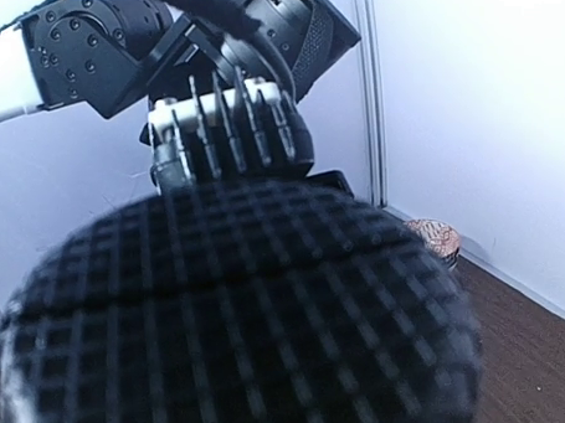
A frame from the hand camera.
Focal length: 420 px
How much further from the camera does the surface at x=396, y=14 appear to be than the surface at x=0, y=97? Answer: 48.1 cm.
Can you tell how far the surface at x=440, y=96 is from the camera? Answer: 68.0 cm.
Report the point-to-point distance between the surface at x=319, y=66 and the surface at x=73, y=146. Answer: 54.2 cm.
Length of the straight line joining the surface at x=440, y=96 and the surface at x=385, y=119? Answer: 16.5 cm.
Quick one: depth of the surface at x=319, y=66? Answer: 19.2 cm.
